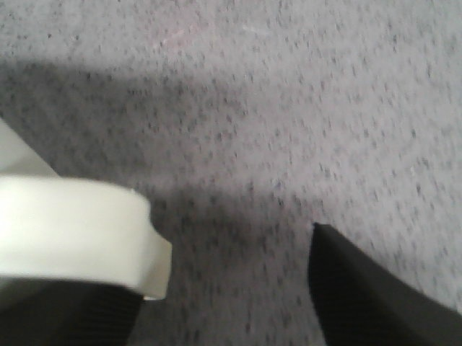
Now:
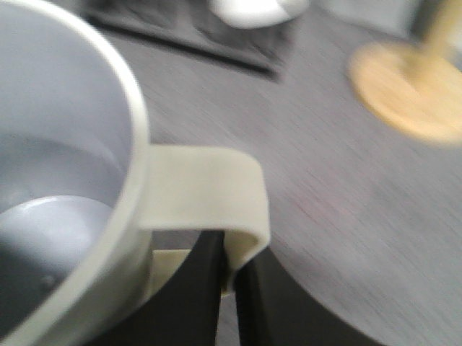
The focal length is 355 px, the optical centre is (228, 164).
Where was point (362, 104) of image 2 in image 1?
out of view
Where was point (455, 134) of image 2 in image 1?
out of view
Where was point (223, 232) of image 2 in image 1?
on the gripper
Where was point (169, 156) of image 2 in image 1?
moved
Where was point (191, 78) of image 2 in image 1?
out of view
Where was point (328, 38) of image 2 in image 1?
out of view
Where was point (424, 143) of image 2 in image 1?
out of view
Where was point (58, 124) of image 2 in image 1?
out of view
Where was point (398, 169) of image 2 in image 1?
out of view
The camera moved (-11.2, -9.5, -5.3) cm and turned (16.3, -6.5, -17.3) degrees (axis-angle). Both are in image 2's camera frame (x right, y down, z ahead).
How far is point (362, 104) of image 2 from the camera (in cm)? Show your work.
Match in image 1: out of view, so can't triangulate
Depth by eye ≈ 38.0 cm
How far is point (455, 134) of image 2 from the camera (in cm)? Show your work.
Match in image 1: out of view, so can't triangulate
Depth by eye ≈ 34.8 cm
